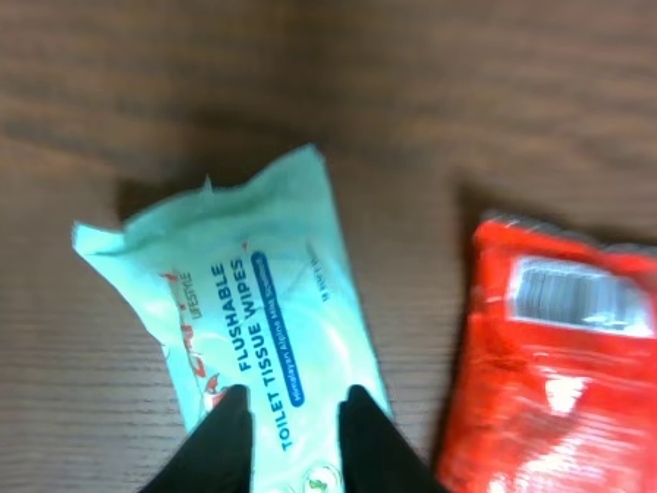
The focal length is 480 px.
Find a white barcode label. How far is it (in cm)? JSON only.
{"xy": [566, 294], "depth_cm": 15.3}
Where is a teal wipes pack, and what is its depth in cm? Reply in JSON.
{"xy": [210, 280], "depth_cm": 14.1}
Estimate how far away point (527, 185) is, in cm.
17.8
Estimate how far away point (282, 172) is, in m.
0.17
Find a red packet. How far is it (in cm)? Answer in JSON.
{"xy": [604, 388], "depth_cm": 14.8}
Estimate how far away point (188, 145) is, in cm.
17.1
